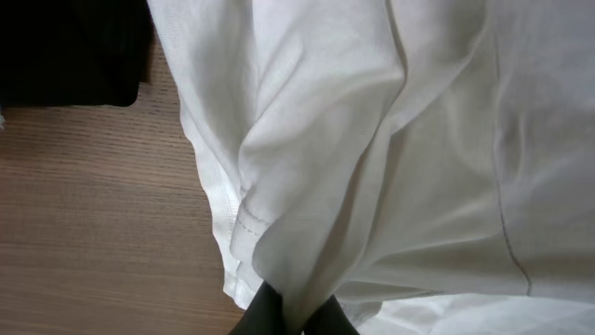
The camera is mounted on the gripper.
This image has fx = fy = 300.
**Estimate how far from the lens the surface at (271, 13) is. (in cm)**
The camera is separated from the surface at (271, 13) by 11.8 centimetres.

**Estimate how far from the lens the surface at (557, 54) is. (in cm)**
The camera is separated from the surface at (557, 54) by 12.3 centimetres.

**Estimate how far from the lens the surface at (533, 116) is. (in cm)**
The camera is separated from the surface at (533, 116) by 13.9 centimetres.

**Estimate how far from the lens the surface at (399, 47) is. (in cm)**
The camera is separated from the surface at (399, 47) by 12.4 centimetres.

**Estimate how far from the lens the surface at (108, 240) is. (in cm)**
The camera is separated from the surface at (108, 240) by 21.1 centimetres.

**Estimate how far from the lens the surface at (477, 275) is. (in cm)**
The camera is separated from the surface at (477, 275) by 20.4 centimetres.

